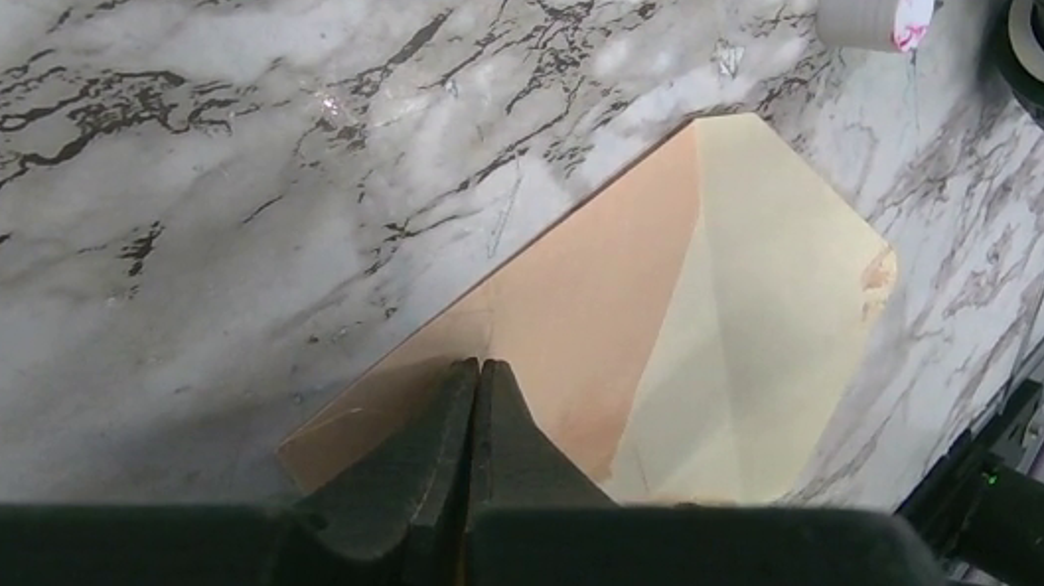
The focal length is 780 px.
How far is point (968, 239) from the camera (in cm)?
33.1
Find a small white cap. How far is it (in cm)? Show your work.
Location: (873, 8)
Opposite edges: (820, 5), (932, 12)
Size in the image = √((932 - 820)² + (12 - 5)²) = 112 px
Physical size ≈ 2.7 cm
Distance = focal length · physical size / size in the image = 780 · 2.7 / 112 = 18.8 cm
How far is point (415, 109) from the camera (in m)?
0.127
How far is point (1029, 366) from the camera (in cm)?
48.9
